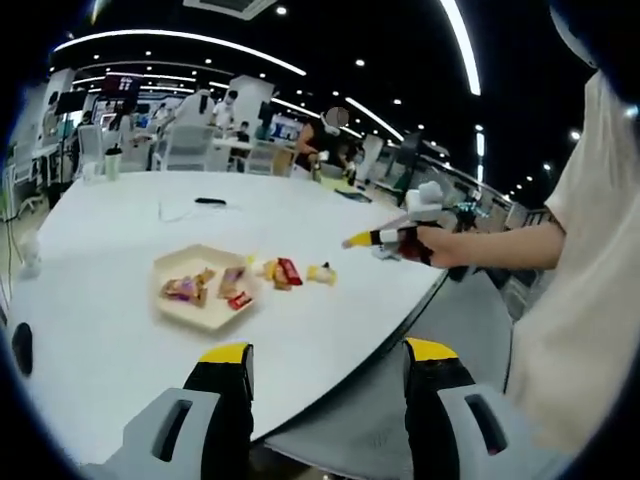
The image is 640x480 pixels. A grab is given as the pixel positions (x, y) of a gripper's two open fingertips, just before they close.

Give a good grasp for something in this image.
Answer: [[304, 268], [338, 280]]

